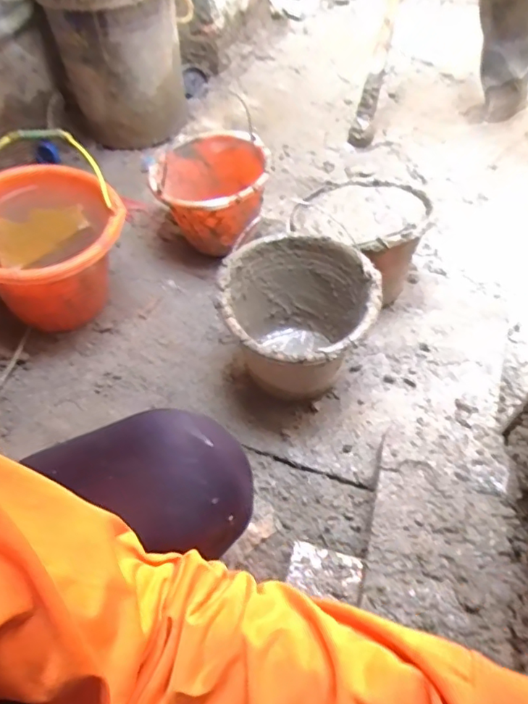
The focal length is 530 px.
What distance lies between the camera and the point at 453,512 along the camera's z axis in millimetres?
689

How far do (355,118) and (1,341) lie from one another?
0.985 metres

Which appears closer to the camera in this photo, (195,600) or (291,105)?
(195,600)

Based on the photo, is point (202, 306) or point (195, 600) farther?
point (202, 306)

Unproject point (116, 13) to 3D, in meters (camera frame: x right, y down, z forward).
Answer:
(-0.294, -0.668, 1.101)

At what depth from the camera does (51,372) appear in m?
0.906

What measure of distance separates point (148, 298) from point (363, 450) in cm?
52.3

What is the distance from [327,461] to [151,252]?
623 mm

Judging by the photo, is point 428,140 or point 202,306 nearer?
point 202,306

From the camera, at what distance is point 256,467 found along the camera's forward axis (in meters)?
0.795

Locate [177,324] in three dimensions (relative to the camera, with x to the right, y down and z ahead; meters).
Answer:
(-0.168, -0.050, 1.019)

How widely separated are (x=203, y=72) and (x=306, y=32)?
0.497 metres

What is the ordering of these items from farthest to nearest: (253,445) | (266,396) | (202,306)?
(202,306) > (266,396) > (253,445)

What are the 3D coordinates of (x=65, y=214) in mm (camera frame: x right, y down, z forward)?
(-352, -242, 946)

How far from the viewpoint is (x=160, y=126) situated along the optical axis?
137.3 centimetres

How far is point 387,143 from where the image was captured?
54.93 inches

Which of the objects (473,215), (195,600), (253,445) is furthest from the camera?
(473,215)

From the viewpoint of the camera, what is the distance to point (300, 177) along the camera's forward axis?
1.356 metres

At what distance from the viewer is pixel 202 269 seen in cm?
113.7

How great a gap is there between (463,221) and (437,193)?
0.355 feet

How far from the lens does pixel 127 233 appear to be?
3.812 ft

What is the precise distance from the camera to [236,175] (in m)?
1.139

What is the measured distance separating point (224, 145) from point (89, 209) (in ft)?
1.076
